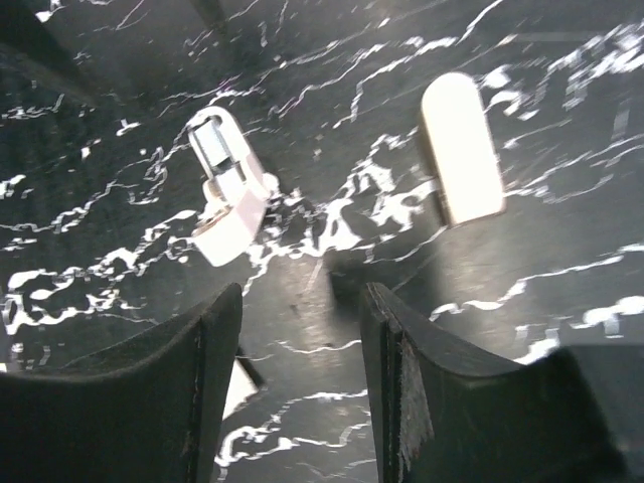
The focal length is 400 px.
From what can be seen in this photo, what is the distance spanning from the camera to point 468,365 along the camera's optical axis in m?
0.068

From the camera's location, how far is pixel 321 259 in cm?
22.0

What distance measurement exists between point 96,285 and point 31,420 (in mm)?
240

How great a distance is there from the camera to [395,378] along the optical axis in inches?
3.53

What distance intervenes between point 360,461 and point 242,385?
77mm

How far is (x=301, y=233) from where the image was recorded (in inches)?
8.74

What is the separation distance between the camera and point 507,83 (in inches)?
7.76

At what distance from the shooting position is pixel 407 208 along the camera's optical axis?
0.209m

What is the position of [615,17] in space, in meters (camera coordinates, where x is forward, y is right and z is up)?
(0.186, 0.139, 0.108)

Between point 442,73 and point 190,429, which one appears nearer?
point 190,429

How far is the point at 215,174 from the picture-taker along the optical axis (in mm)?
217

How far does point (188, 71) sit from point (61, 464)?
0.235 m

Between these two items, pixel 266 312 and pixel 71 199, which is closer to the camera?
pixel 266 312

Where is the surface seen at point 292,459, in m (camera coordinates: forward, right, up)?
(0.225, -0.017, -0.122)

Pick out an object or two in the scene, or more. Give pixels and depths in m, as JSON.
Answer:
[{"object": "whitish block", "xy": [461, 146], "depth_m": 0.168}]

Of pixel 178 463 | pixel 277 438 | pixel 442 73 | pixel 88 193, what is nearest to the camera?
pixel 178 463

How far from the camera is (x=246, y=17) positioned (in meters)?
0.228

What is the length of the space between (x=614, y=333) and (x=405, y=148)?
0.136m
